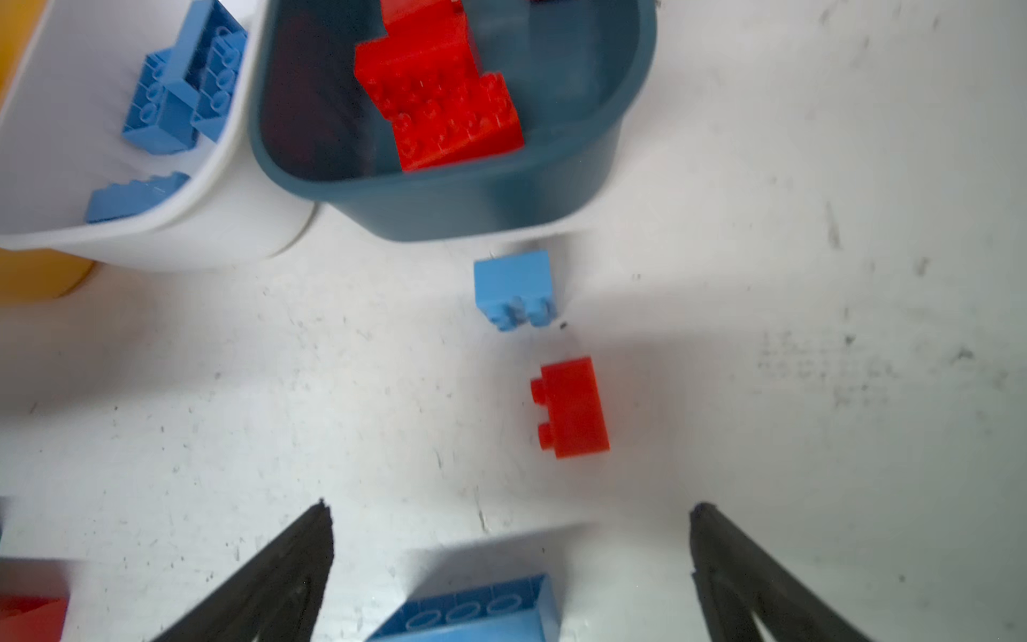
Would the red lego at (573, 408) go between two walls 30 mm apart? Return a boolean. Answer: True
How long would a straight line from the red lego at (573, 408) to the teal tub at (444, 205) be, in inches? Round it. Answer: About 3 in
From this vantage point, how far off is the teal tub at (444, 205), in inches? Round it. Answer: About 6 in
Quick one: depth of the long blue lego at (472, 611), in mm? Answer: About 130 mm
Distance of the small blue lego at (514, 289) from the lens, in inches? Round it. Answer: About 6 in
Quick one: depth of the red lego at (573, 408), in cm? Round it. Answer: About 13 cm
